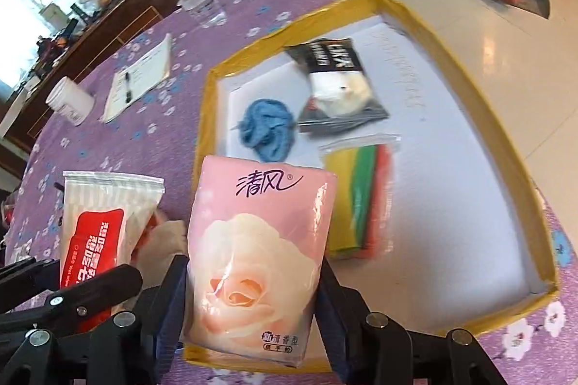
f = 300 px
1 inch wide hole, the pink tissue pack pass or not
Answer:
no
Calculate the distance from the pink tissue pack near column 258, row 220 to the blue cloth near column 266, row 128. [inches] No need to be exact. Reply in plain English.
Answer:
The distance of the pink tissue pack near column 258, row 220 from the blue cloth near column 266, row 128 is about 6 inches.
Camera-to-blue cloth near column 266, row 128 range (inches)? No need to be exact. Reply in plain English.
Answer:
The estimated depth of the blue cloth near column 266, row 128 from the camera is 10 inches.
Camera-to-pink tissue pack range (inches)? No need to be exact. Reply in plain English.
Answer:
The camera is separated from the pink tissue pack by 4 inches.
